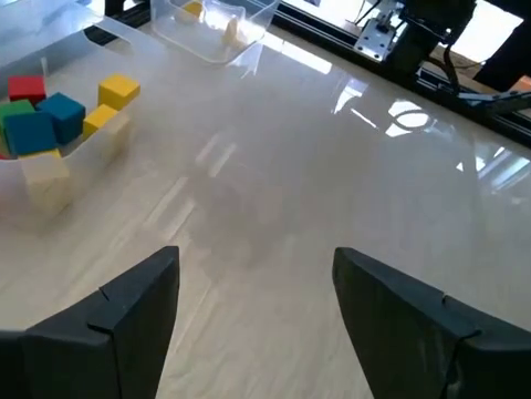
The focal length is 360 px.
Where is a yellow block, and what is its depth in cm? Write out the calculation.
Position in the image: (118, 89)
Edge pixels: (98, 86), (135, 96)
Span in the image = √((135 − 98)² + (96 − 86)²) = 38 px
True span ≈ 3.8 cm
Depth = focal length × true span ÷ span in the image = 360 × 3.8 ÷ 38 = 36.0 cm
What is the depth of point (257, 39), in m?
0.557
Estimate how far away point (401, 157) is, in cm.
45.9
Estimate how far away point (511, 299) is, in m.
0.351
